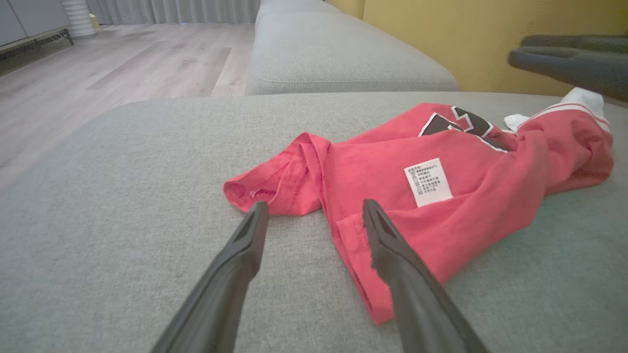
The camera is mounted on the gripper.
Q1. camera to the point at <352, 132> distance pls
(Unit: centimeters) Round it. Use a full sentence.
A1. The depth of the point at <352, 132> is 27 cm.

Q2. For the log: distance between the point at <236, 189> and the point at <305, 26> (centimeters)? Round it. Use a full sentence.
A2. In the real scene, the point at <236, 189> and the point at <305, 26> are separated by 88 cm, point to point.

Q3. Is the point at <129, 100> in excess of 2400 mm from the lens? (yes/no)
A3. No

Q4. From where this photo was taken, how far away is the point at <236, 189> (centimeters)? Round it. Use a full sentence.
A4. The point at <236, 189> lies at roughly 19 cm from the camera.

